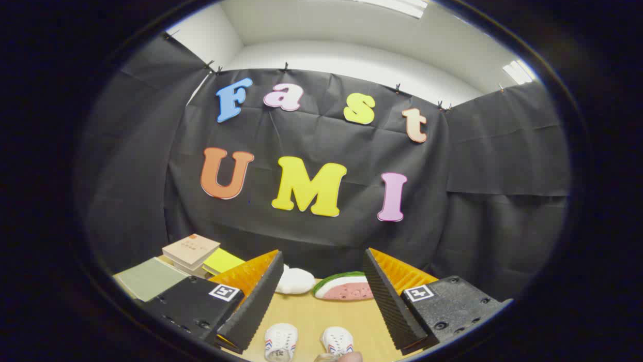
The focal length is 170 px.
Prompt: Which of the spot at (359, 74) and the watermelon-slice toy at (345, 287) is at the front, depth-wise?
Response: The watermelon-slice toy at (345, 287).

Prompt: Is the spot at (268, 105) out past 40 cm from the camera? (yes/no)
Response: Yes.

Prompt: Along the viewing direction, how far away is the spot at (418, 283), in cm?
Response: 7 cm.

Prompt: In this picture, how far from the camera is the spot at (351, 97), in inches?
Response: 36 in.

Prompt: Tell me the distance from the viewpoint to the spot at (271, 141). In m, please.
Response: 0.87 m.

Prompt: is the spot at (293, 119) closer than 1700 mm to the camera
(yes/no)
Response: Yes.

